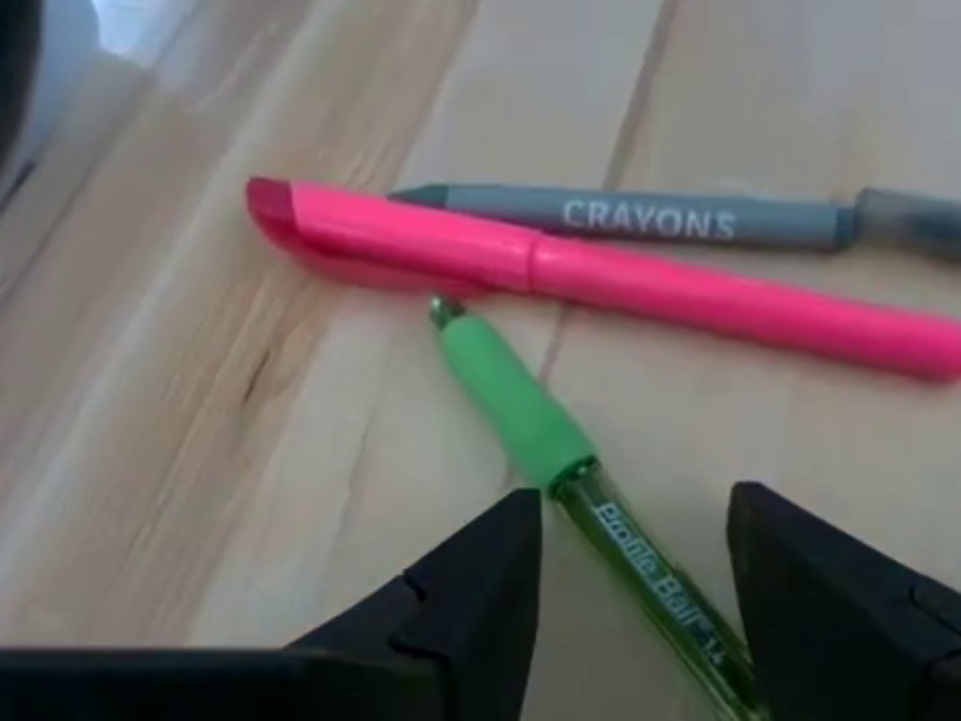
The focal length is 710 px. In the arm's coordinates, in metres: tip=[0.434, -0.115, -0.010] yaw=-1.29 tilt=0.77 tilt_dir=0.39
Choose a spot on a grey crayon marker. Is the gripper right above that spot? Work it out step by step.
Grey crayon marker: at (659, 218)
Spot straight below the gripper: (641, 523)
Gap right in the picture ~ 0.005 m
Gap up in the picture ~ 0.051 m
Picture right, in the arm's axes = (cos(yaw), sin(yaw)) = (cos(-1.29), sin(-1.29)) = (0.277, -0.961)
Picture up, in the arm's axes = (-sin(yaw), cos(yaw)) = (0.961, 0.277)
Move = gap right * picture right + gap up * picture up = 0.005 * (0.277, -0.961) + 0.051 * (0.961, 0.277) = (0.050, 0.009) m
Target = tip + move = (0.434, -0.115) + (0.050, 0.009) = (0.484, -0.106) m
Distance to move = sqrt(0.050**2 + 0.009**2) = 0.051 m
Lined up (within 0.02 m)? 0.051 >= 0.02, so no
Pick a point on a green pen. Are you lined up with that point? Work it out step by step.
Green pen: at (530, 425)
Spot straight below the gripper: (641, 523)
Gap right in the picture ~ -0.016 m
Gap up in the picture ~ 0.014 m
Picture right, in the arm's axes = (cos(yaw), sin(yaw)) = (cos(-1.29), sin(-1.29)) = (0.277, -0.961)
Picture up, in the arm's axes = (-sin(yaw), cos(yaw)) = (0.961, 0.277)
Move = gap right * picture right + gap up * picture up = -0.016 * (0.277, -0.961) + 0.014 * (0.961, 0.277) = (0.009, 0.019) m
Target = tip + move = (0.434, -0.115) + (0.009, 0.019) = (0.443, -0.096) m
Distance to move = sqrt(0.009**2 + 0.019**2) = 0.021 m
Lined up (within 0.02 m)? 0.021 >= 0.02, so no
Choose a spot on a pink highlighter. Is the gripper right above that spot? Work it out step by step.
Pink highlighter: at (637, 279)
Spot straight below the gripper: (641, 523)
Gap right in the picture ~ 0.002 m
Gap up in the picture ~ 0.038 m
Picture right, in the arm's axes = (cos(yaw), sin(yaw)) = (cos(-1.29), sin(-1.29)) = (0.277, -0.961)
Picture up, in the arm's axes = (-sin(yaw), cos(yaw)) = (0.961, 0.277)
Move = gap right * picture right + gap up * picture up = 0.002 * (0.277, -0.961) + 0.038 * (0.961, 0.277) = (0.037, 0.009) m
Target = tip + move = (0.434, -0.115) + (0.037, 0.009) = (0.471, -0.106) m
Distance to move = sqrt(0.037**2 + 0.009**2) = 0.038 m
Lined up (within 0.02 m)? 0.038 >= 0.02, so no
